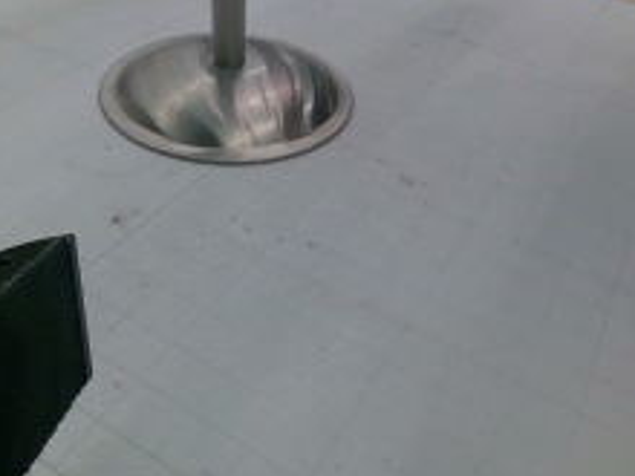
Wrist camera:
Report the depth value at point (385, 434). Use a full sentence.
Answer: Looking through the camera, point (385, 434) is about 21.9 cm away.
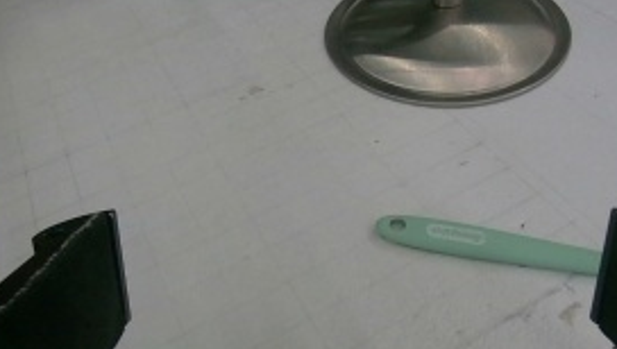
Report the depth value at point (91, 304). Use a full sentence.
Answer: Looking through the camera, point (91, 304) is about 7.8 cm away.
